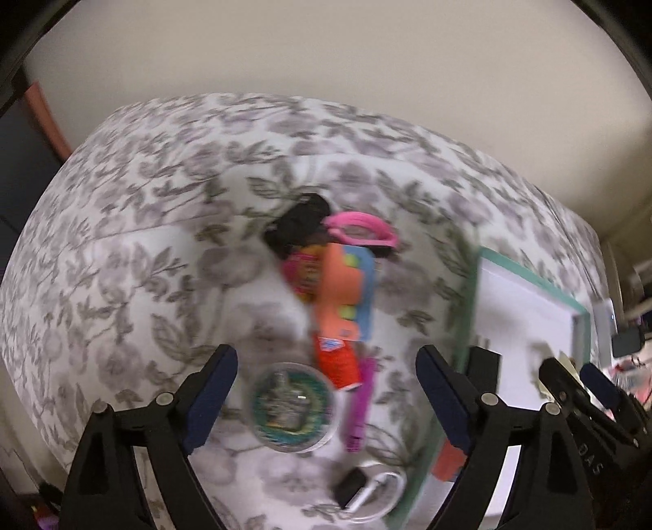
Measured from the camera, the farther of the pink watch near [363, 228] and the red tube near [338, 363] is the pink watch.
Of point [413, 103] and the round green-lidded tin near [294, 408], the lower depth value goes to the round green-lidded tin near [294, 408].
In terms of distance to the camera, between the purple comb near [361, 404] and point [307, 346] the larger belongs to point [307, 346].
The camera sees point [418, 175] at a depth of 28.1 cm.
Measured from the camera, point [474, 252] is 24.7 cm away.
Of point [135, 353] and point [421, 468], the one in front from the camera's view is point [421, 468].
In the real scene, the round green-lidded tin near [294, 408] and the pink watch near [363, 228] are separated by 17.8 cm, point to point.
